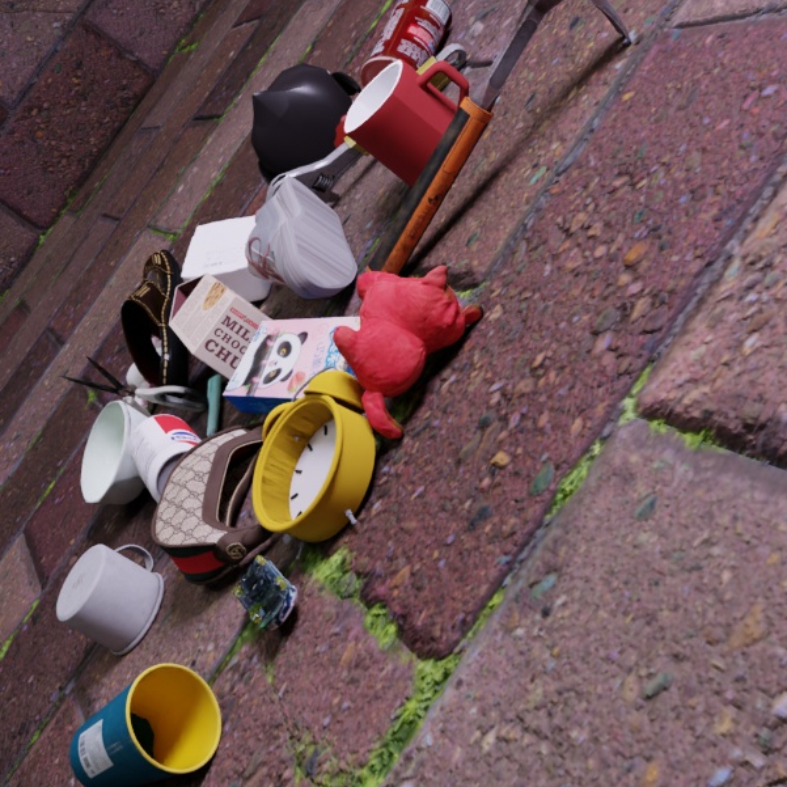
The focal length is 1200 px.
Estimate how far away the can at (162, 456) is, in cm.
119.5
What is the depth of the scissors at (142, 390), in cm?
133.6
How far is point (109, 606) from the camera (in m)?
1.10
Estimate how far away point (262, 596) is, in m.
0.90
